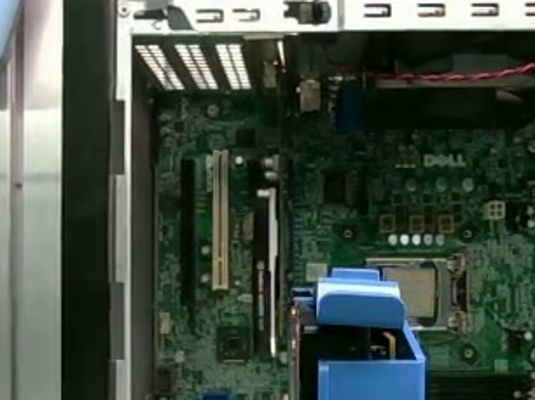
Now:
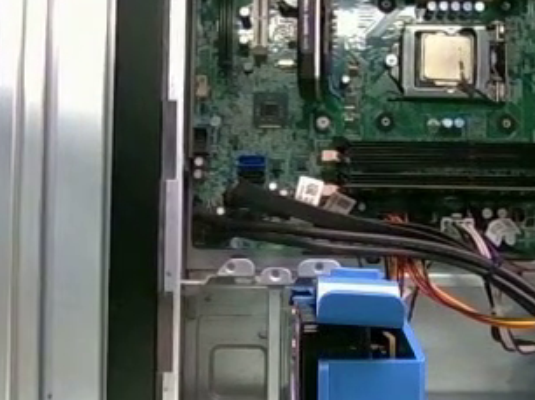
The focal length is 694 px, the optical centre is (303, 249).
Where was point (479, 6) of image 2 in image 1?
[440, 239]
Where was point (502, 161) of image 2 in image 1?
[463, 394]
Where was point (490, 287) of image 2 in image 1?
out of view
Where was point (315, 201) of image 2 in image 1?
out of view
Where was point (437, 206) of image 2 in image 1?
out of view
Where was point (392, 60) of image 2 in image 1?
hidden
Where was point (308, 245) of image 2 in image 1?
out of view
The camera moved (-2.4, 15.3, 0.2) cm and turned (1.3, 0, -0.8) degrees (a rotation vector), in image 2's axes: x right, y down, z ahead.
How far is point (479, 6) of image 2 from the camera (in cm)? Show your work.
Match in image 1: (440, 239)
Lens distortion: small
Without the rotation = (440, 239) rotated by (-1.3, 0, 0.8) degrees = (440, 257)
Shift in y = 257 - 6 = 251 px
Pixels from centre = 257 - 249 = 8 px
Depth = (focal length * move down - pixels from centre * move ahead) / shift = (694 * 15.3 - 8 * 0.2) / 251 = (10618.2 - 1.6) / 251 = 10616.6 / 251 = 42.3 cm
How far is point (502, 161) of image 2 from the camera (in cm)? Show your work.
Match in image 1: (463, 394)
Lens distortion: small
Without the rotation = (463, 394) rotated by (-1.3, 0, 0.8) degrees = (462, 413)
Shift in y = 413 - 161 = 252 px
Pixels from centre = 413 - 249 = 164 px
Depth = (focal length * move down - pixels from centre * move ahead) / shift = (694 * 15.3 - 164 * 0.2) / 252 = (10618.2 - 32.8) / 252 = 10585.4 / 252 = 42.0 cm
